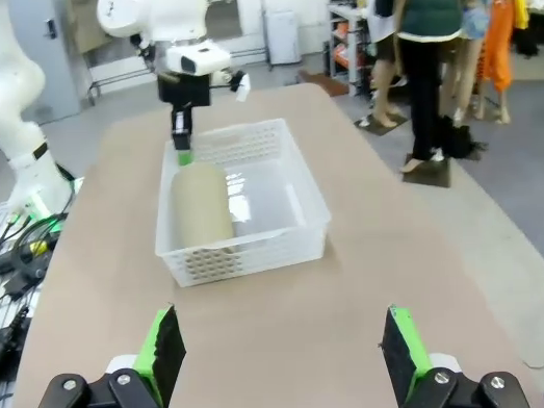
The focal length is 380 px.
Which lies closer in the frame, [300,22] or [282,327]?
[282,327]

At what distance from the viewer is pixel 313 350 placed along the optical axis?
1.257 ft

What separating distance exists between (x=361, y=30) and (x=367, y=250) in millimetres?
2664

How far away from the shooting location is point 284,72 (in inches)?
142.79

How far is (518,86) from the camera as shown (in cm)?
299.0

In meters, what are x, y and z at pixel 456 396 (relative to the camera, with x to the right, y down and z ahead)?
(0.049, 0.051, 0.083)

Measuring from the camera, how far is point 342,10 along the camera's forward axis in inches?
109.69

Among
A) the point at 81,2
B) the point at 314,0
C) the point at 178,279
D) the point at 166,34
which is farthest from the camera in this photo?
the point at 314,0

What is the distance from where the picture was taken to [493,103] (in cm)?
269.4

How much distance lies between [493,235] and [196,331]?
5.389ft

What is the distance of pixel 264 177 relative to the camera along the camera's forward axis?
2.157 ft

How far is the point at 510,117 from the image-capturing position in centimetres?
250.7

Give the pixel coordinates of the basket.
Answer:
(301, 188)

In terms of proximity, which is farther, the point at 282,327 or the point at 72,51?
the point at 72,51

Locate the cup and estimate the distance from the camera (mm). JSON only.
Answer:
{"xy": [202, 204], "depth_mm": 488}

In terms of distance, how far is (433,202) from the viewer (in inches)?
72.46

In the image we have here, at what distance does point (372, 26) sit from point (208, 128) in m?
1.71

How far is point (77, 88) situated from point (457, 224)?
3607 millimetres

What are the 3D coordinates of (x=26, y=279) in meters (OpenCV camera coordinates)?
(-0.538, 0.163, 0.695)
